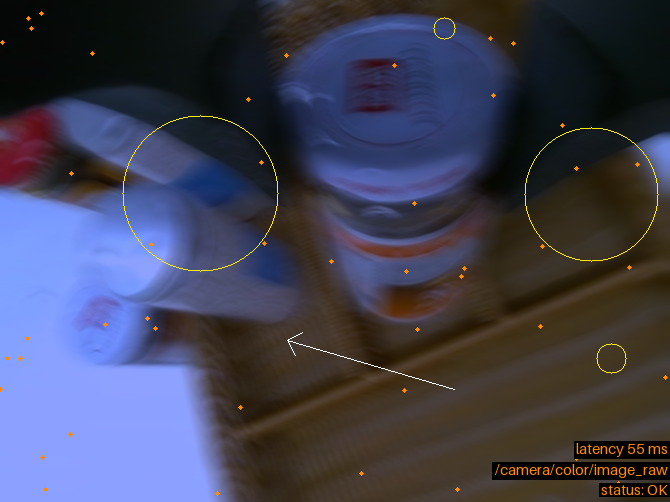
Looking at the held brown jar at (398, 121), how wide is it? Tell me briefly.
I'd put it at 4.6 cm.

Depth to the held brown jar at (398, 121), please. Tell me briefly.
12.2 cm, roughly.

